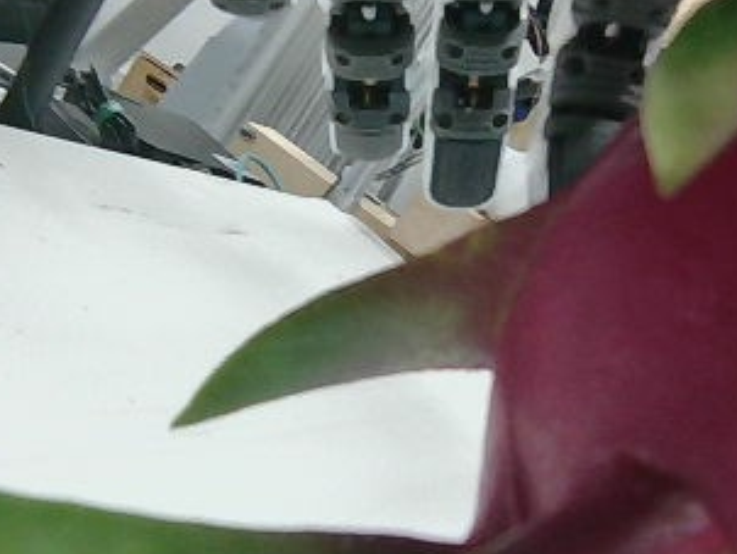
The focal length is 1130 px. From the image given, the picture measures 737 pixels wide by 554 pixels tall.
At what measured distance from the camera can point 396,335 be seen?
13.0 cm

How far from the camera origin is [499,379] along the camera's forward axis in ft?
0.38

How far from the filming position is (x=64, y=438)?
19.89 inches

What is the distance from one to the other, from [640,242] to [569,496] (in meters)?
0.02

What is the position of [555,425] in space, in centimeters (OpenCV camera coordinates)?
(1.7, 1.4, 10.6)

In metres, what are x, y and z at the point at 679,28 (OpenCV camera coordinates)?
(0.029, -0.023, 0.103)

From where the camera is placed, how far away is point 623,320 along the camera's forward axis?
0.10 metres

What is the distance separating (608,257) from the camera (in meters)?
0.10

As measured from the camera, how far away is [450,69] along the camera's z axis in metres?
0.22

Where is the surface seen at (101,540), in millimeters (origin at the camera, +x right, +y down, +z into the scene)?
(-23, 23, 99)

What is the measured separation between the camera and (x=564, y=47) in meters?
0.21

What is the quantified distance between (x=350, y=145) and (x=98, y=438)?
0.32m

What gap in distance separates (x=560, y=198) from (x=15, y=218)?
61.1 cm

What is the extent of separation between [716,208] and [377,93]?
0.13 m

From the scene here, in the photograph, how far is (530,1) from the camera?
0.22 meters

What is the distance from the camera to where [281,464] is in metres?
0.60
